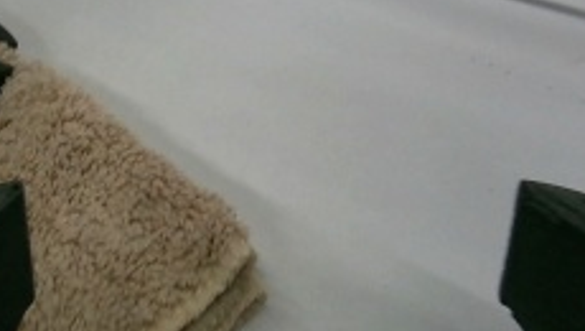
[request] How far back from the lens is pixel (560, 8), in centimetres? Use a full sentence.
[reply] From the viewpoint of this photo, pixel (560, 8) is 17.1 centimetres away.
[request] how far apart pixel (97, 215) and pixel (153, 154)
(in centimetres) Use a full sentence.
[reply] Going straight from pixel (97, 215) to pixel (153, 154) covers 2.2 centimetres.
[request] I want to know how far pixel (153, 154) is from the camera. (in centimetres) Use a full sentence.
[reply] Pixel (153, 154) is at a depth of 13.7 centimetres.
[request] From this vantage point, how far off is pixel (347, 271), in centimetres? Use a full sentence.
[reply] From the lens, pixel (347, 271) is about 13.2 centimetres away.
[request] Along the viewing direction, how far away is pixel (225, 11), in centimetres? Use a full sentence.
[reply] The distance between the lens and pixel (225, 11) is 18.4 centimetres.
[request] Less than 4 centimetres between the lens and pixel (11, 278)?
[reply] No
